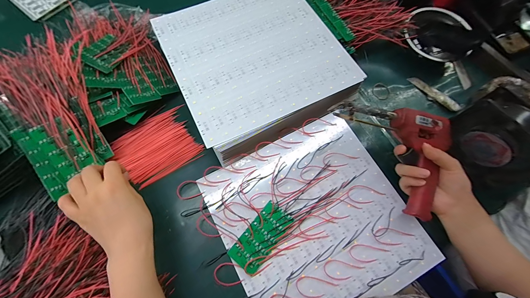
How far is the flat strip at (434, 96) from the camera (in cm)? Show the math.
Edge pixels: (406, 79), (460, 110)
Actual size ≈ 11.6 cm
Size in pixels = √((460 − 406)² + (110 − 79)²) = 62 px
Focal length ≈ 240 px
Distance = focal length × actual size ÷ size in pixels = 240 × 11.6 ÷ 62 = 44.9 cm
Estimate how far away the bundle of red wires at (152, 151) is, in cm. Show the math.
Edge pixels: (115, 160), (184, 121)
Actual size ≈ 13.5 cm
Size in pixels = √((184 − 115)² + (160 − 121)²) = 79 px
Distance = focal length × actual size ÷ size in pixels = 240 × 13.5 ÷ 79 = 41.0 cm
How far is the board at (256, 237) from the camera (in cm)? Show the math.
Edge pixels: (284, 210), (239, 266)
Actual size ≈ 10.5 cm
Size in pixels = √((284 − 239)² + (266 − 210)²) = 72 px
Distance = focal length × actual size ÷ size in pixels = 240 × 10.5 ÷ 72 = 35.0 cm
